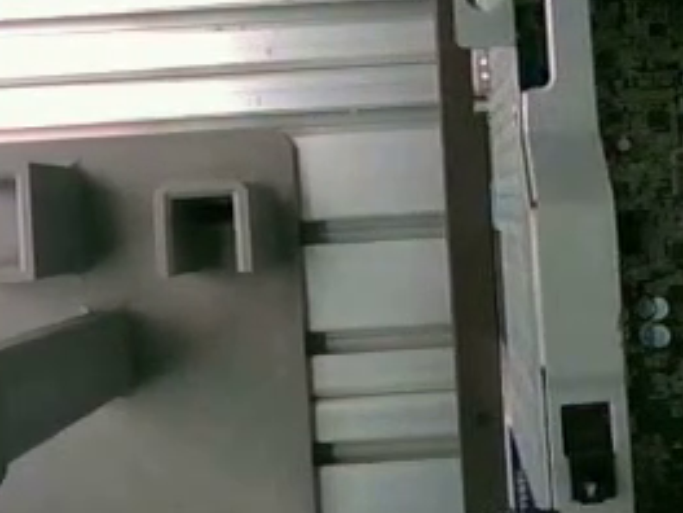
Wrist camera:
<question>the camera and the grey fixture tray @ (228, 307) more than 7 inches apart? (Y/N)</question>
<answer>Y</answer>
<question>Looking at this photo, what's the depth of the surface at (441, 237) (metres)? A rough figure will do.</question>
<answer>around 0.37 metres</answer>
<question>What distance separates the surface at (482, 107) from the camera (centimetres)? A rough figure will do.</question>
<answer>around 34 centimetres</answer>
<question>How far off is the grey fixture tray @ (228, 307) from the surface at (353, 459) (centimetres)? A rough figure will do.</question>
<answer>around 7 centimetres</answer>
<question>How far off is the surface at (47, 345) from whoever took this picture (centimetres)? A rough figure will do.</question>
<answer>around 31 centimetres</answer>
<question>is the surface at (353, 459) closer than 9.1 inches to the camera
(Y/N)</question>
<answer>N</answer>
